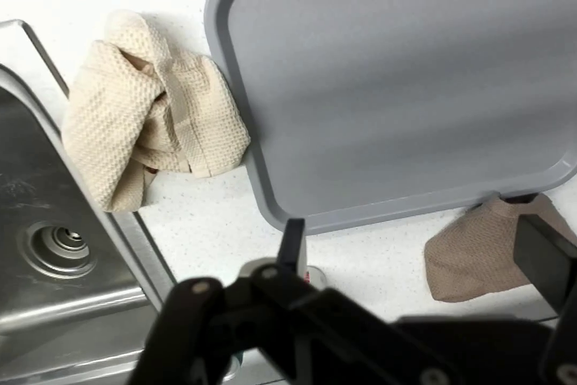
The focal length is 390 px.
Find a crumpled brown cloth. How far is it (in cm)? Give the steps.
Position in the image: (472, 257)
Edge pixels: (432, 296), (553, 205)
Span in the image = √((553 - 432)² + (296 - 205)²) = 151 px
True span ≈ 20.2 cm
Distance = focal length · true span / span in the image = 390 · 20.2 / 151 = 52.2 cm
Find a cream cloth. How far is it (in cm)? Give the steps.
Position in the image: (152, 118)
Edge pixels: (62, 140), (219, 70)
Span in the image = √((219 - 62)² + (140 - 70)²) = 172 px
True span ≈ 16.3 cm
Distance = focal length · true span / span in the image = 390 · 16.3 / 172 = 37.0 cm
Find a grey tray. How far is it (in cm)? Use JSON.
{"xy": [420, 107], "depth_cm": 44.6}
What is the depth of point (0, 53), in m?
0.375
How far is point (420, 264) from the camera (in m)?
0.563
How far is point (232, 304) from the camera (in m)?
0.108
